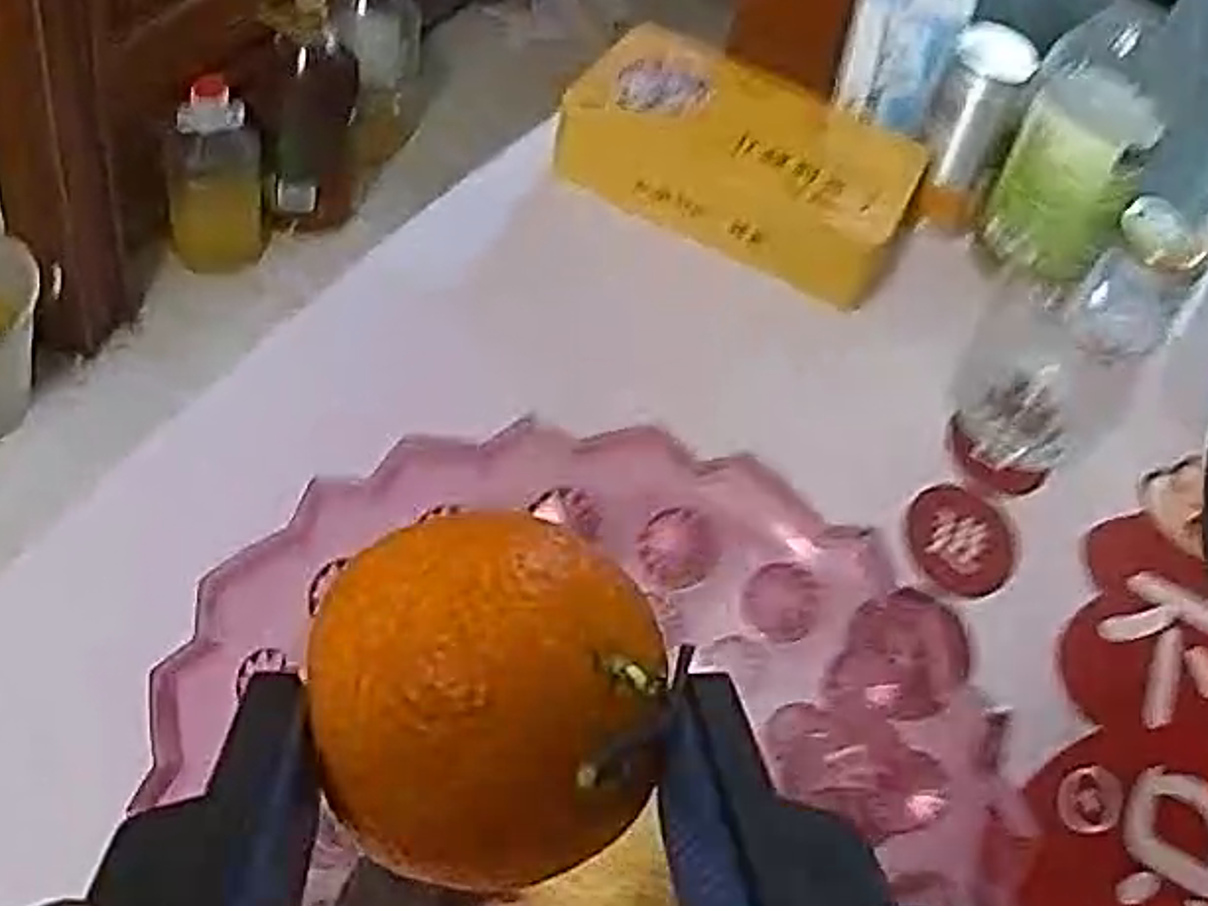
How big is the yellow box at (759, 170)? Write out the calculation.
Physical size ~ 18.1 cm
Edge pixels: (574, 85), (894, 232)
Size in pixels = sqrt((894 - 574)**2 + (232 - 85)**2) = 352 px
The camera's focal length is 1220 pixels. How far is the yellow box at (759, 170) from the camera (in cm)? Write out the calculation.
Depth = focal length * physical size / size in pixels = 1220 * 18.1 / 352 = 62.7 cm
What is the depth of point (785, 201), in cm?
57.5
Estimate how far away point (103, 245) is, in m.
1.410
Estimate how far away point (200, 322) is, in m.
1.544
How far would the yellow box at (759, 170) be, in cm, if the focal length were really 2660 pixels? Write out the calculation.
Depth = focal length * physical size / size in pixels = 2660 * 18.1 / 352 = 136.8 cm
